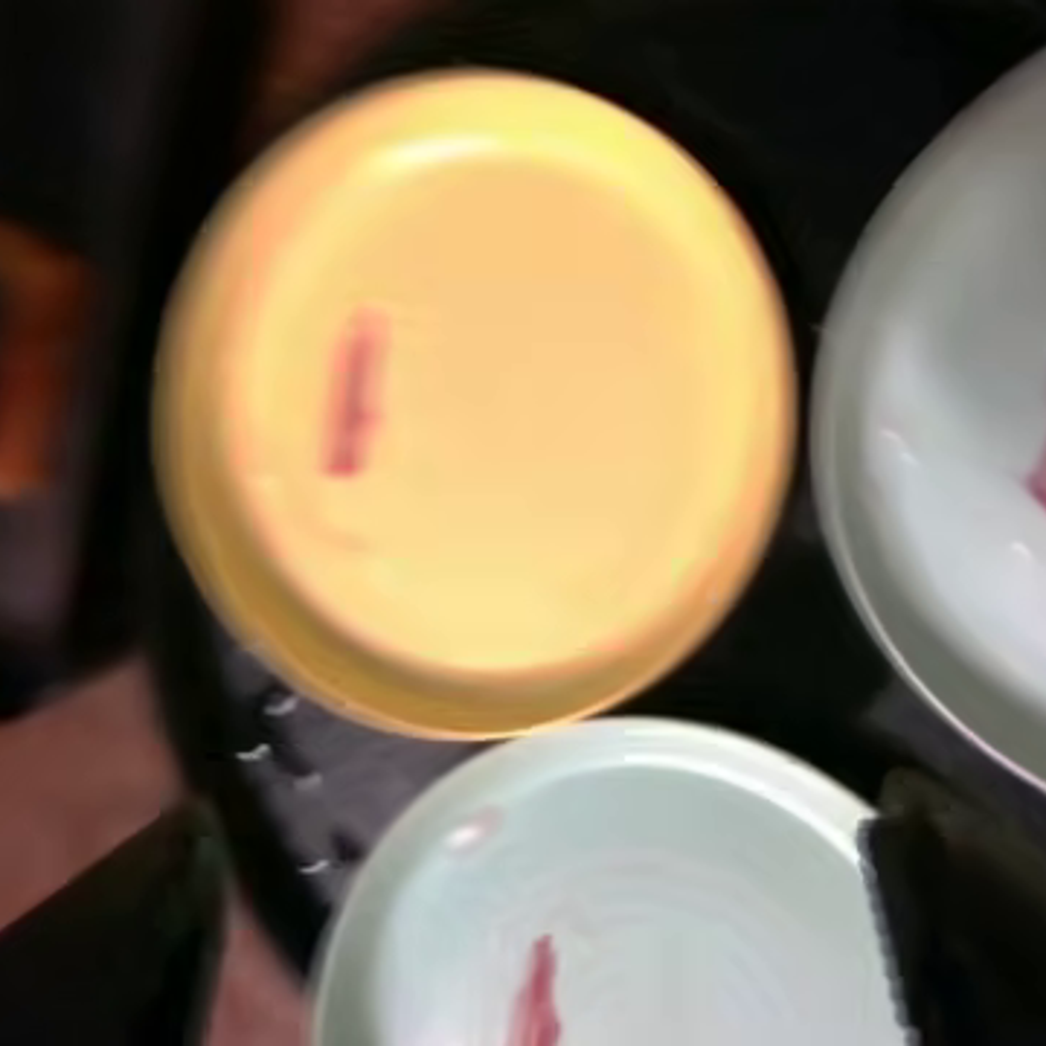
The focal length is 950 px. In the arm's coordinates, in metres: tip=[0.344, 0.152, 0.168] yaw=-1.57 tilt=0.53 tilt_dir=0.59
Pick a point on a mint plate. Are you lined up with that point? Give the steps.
Mint plate: pixel (605, 905)
Spot straight below the gripper: (719, 652)
Gap right in the picture ≈ -0.031 m
Gap up in the picture ≈ -0.073 m
Picture right, in the arm's axes = (cos(yaw), sin(yaw)) = (cos(-1.57), sin(-1.57)) = (0.001, -1.000)
Picture up, in the arm's axes = (-sin(yaw), cos(yaw)) = (1.000, 0.001)
Move = gap right × picture right + gap up × picture up = -0.031 × (0.001, -1.000) + (-0.073) × (1.000, 0.001) = (-0.073, 0.031) m
Target = tip + move = (0.344, 0.152) + (-0.073, 0.031) = (0.271, 0.183) m
Distance to move = √((-0.073)² + 0.031²) = 0.079 m
Lined up (within 0.02 m)? 0.079 ≥ 0.02, so no
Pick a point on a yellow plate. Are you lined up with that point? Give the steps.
Yellow plate: pixel (475, 408)
Spot straight below the gripper: (719, 652)
Gap right in the picture ≈ -0.072 m
Gap up in the picture ≈ 0.068 m
Picture right, in the arm's axes = (cos(yaw), sin(yaw)) = (cos(-1.57), sin(-1.57)) = (0.001, -1.000)
Picture up, in the arm's axes = (-sin(yaw), cos(yaw)) = (1.000, 0.001)
Move = gap right × picture right + gap up × picture up = -0.072 × (0.001, -1.000) + 0.068 × (1.000, 0.001) = (0.068, 0.072) m
Target = tip + move = (0.344, 0.152) + (0.068, 0.072) = (0.412, 0.224) m
Distance to move = √(0.068² + 0.072²) = 0.099 m
Lined up (within 0.02 m)? 0.099 ≥ 0.02, so no
